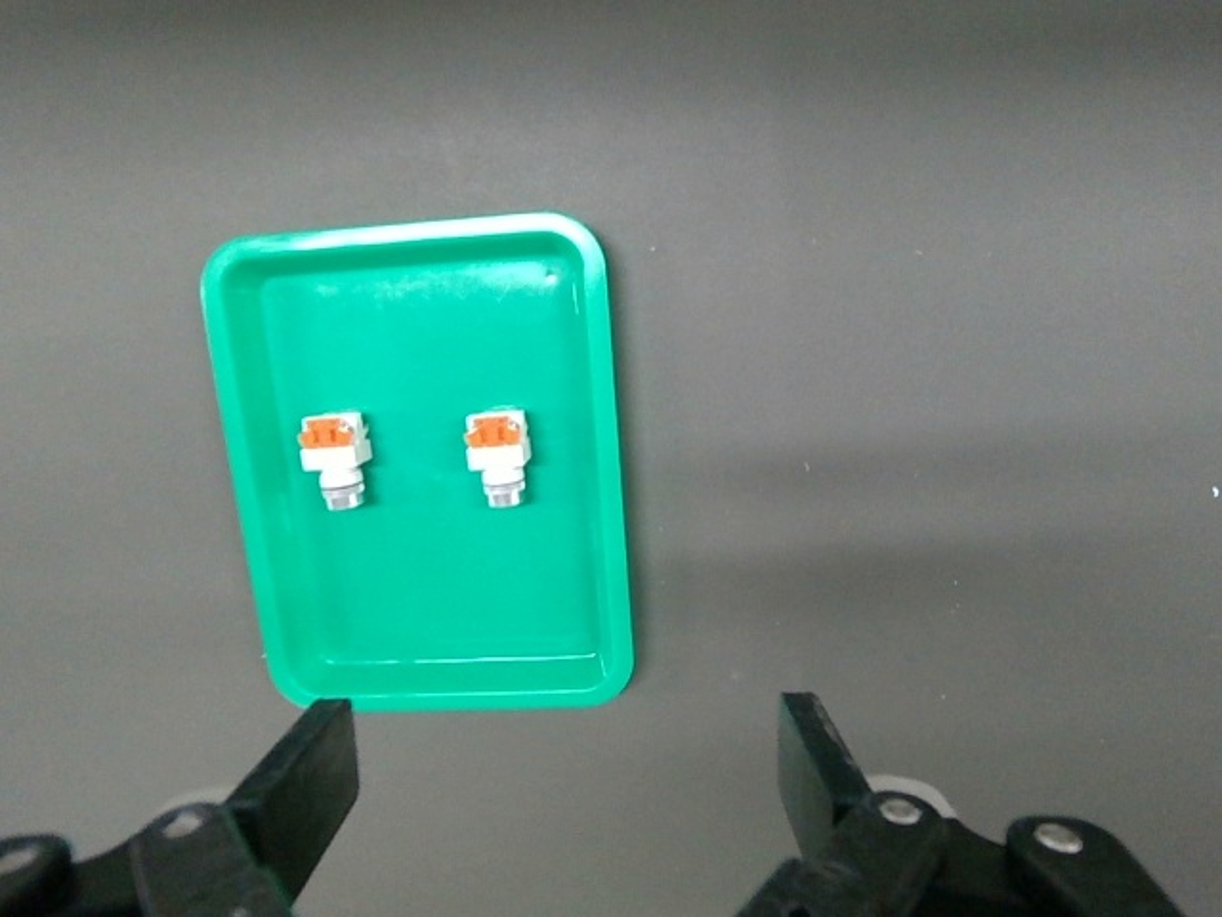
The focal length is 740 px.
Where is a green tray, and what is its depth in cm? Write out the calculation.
Position in the image: (413, 600)
Edge pixels: (399, 226), (439, 708)
Span in the image = √((439 - 399)² + (708 - 226)²) = 484 px
Actual span ≈ 33.1 cm
Distance from the camera = focal length · actual span / span in the image = 740 · 33.1 / 484 = 50.6 cm
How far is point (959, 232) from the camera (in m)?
0.46
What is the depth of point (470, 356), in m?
0.50
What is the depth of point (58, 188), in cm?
49.7
